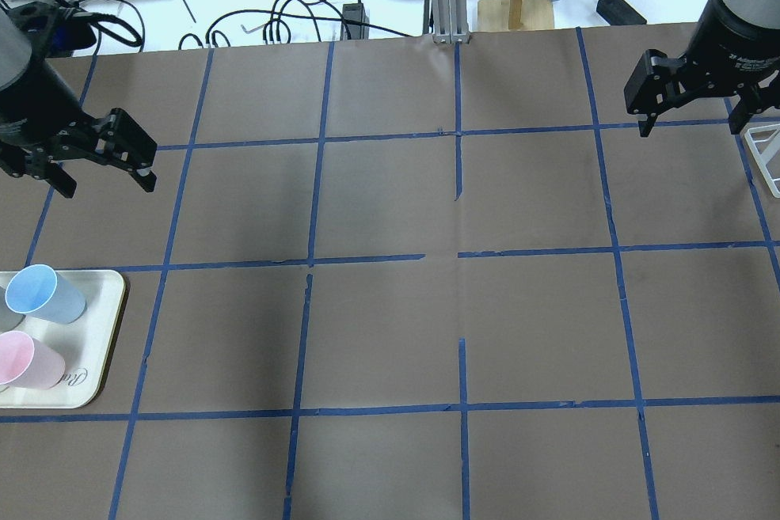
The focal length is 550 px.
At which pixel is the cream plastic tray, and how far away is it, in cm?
(84, 343), 85.6 cm
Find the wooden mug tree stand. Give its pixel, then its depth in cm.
(515, 13), 114.9 cm
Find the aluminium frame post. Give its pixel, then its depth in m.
(450, 20), 1.018 m
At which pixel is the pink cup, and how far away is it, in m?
(16, 358), 0.815 m
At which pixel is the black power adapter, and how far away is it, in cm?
(611, 7), 116.0 cm
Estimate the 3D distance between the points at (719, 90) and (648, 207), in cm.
41.6
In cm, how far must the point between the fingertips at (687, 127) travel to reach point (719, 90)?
7.4
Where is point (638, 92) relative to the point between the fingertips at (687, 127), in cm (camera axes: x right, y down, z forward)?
-7.5, -1.4, -7.0
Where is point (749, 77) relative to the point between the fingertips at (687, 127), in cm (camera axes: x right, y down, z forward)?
-0.5, -0.8, -12.7
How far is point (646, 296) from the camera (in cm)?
83.7
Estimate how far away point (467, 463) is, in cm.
75.3
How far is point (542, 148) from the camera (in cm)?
95.4
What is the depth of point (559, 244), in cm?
88.3
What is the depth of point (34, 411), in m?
0.811
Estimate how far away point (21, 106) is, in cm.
46.3
